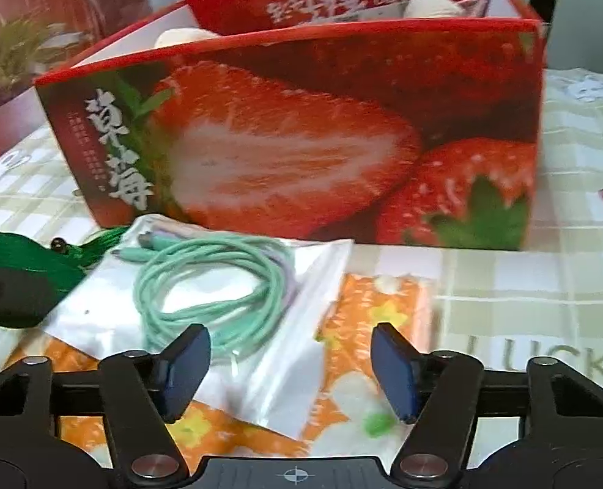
Operator: If I'm looking through this camera, how far away is the surface at (366, 258)?
A. 15 centimetres
B. 8 centimetres
C. 26 centimetres
D. 5 centimetres
Robot: C
Operator: what is distance of the surface at (373, 28) to the camera
A. 18 centimetres
B. 11 centimetres
Robot: A
Operator: How far away does the surface at (214, 411) sit from the point where this was shot?
A. 18 centimetres
B. 11 centimetres
Robot: A
